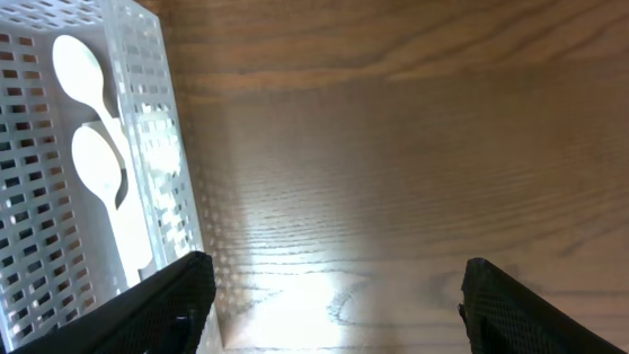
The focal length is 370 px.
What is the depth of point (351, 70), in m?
0.314
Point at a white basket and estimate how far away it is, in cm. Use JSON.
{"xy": [47, 247], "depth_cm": 29.2}
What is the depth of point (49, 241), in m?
0.298
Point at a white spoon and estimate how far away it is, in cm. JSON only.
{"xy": [92, 155], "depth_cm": 30.9}
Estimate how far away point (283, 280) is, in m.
0.342
